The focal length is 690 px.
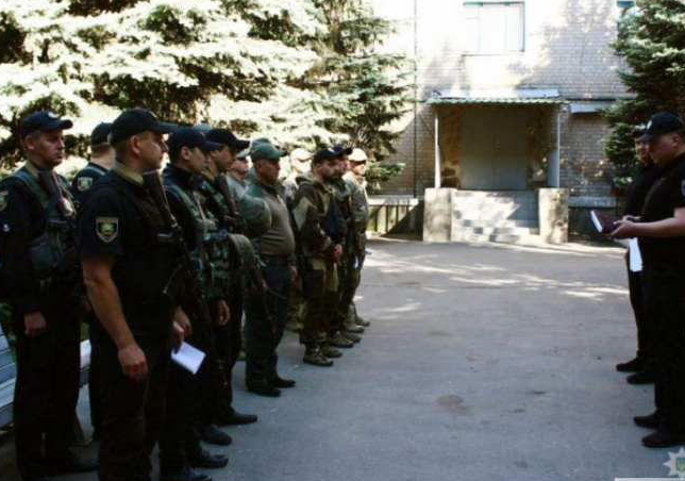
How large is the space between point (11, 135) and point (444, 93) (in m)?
13.4

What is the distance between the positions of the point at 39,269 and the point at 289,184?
4.16m

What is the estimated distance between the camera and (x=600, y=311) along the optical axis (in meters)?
8.43

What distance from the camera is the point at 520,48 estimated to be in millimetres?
20693

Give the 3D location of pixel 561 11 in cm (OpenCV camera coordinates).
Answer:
(647, -678, 2035)

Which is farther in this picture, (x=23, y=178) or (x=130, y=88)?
(x=130, y=88)

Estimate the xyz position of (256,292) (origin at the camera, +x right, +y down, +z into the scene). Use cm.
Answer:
(-62, 38, 503)

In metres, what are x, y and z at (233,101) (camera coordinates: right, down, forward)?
(-1.99, -2.54, 12.67)

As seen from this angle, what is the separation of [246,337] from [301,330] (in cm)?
148

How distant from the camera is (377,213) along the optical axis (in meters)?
20.9

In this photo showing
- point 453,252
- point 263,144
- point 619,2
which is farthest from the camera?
point 619,2

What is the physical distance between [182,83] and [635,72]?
11323 mm

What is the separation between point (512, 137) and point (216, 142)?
18381 millimetres

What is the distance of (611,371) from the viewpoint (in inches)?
232

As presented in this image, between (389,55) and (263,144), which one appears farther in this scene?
(389,55)

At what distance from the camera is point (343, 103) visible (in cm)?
1481

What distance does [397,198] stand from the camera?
2095 cm

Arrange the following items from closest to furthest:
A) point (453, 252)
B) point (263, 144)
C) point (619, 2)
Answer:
1. point (263, 144)
2. point (453, 252)
3. point (619, 2)

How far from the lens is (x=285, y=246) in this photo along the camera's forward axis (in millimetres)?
5544

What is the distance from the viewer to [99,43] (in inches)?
423

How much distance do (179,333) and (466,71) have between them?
18.9 metres

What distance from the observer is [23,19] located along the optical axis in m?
9.72
